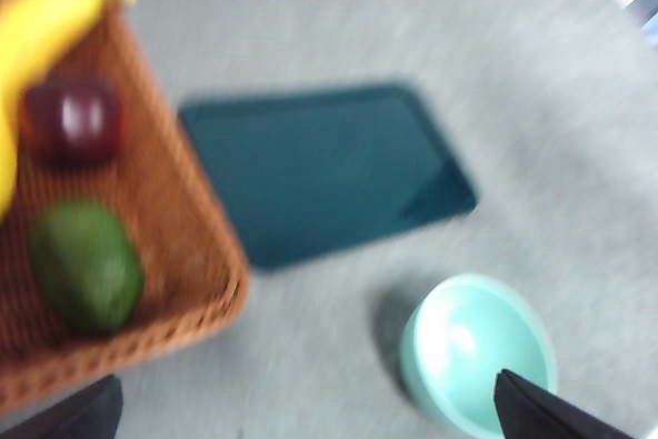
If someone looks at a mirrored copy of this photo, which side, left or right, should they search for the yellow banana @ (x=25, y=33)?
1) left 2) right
2) right
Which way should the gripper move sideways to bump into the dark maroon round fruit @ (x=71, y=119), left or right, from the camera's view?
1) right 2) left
2) left
